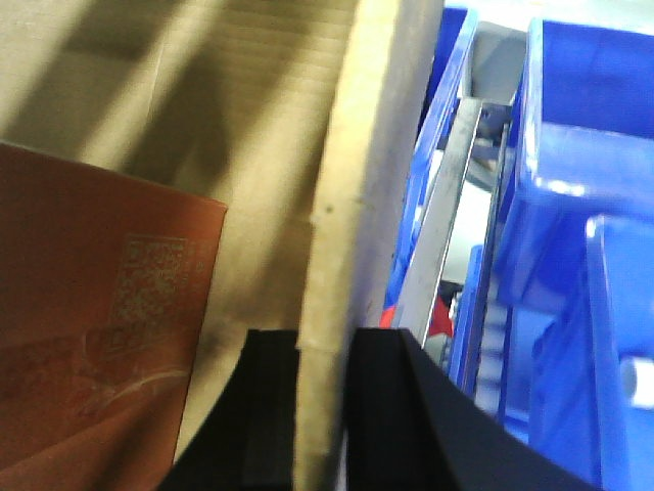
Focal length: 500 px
How far would I have to move to get from the surface at (78, 443) to the surface at (493, 312) in a straight line?
Answer:
Estimated: 17.6 in.
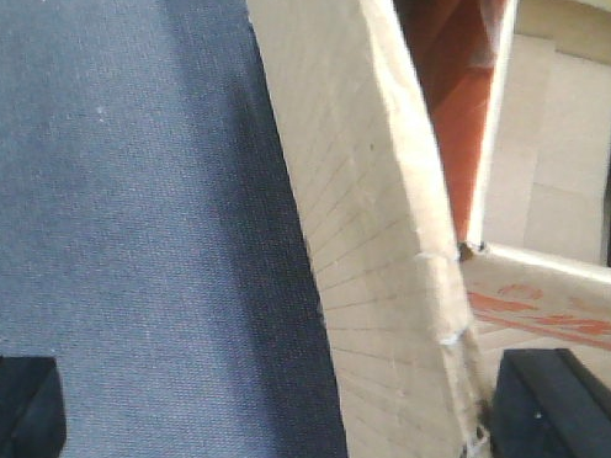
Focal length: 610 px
How far would I have to move to get from the surface at (604, 106) to the surface at (211, 453) in a straight line?
Answer:
Estimated: 10.9 in.
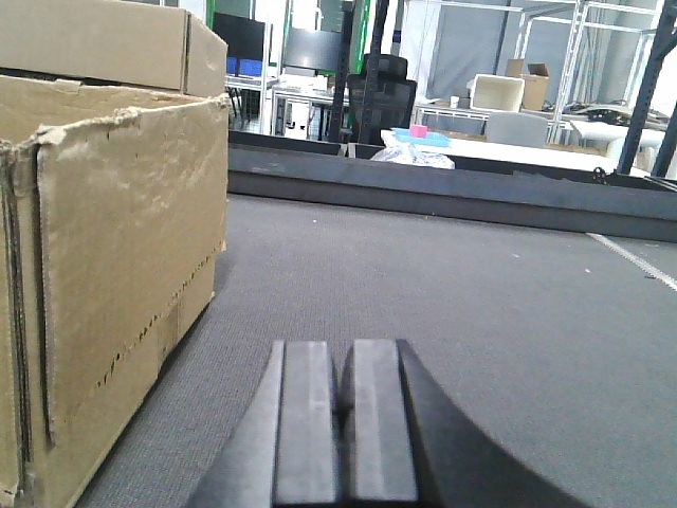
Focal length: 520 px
How far would I have to move to get from the surface at (427, 171) to the surface at (517, 469) in a straight line?
Answer:
Estimated: 32.7 in.
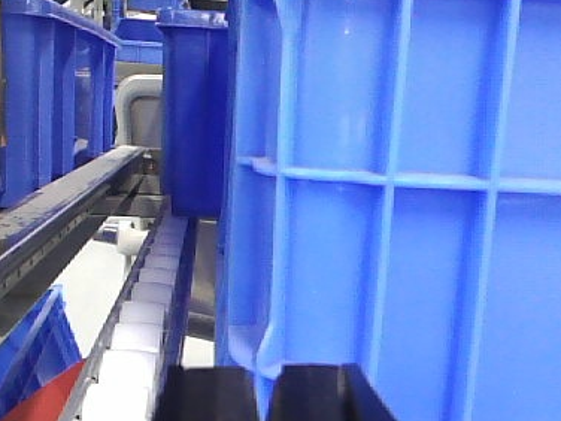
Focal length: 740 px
How far would I have to move to get from the surface at (270, 38) to the surface at (282, 120) in a straight line?
Answer:
Estimated: 0.9 in.
